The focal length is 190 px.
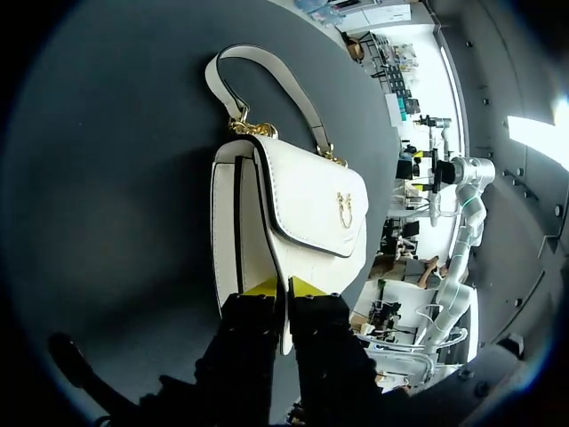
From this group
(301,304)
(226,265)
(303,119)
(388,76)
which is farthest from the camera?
(388,76)

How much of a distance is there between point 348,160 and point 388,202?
65.1 centimetres

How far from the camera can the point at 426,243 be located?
165.67 inches

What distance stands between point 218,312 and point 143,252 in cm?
8.0

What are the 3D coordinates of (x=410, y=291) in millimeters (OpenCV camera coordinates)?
(4122, 2604, 4745)

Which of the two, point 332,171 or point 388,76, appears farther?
point 388,76

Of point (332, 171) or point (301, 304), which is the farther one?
point (332, 171)

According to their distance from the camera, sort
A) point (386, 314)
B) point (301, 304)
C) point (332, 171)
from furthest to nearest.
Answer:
point (386, 314)
point (332, 171)
point (301, 304)

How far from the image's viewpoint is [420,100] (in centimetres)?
316.6

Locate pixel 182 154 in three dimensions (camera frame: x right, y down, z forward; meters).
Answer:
(-0.070, -0.039, 0.112)

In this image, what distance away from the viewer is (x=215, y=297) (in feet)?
0.437

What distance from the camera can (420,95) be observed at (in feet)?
10.134

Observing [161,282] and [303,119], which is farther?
[303,119]

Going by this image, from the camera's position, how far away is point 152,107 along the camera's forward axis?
0.288 feet

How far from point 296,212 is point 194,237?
0.073 m

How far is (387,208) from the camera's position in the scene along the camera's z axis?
2.655 ft

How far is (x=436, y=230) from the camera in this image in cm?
390.8

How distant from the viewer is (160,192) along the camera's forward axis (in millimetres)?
101

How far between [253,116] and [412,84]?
17.448 ft

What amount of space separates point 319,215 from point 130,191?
12.9 cm

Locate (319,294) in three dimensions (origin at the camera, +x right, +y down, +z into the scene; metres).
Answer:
(0.018, 0.042, 0.089)

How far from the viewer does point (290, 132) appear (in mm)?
203
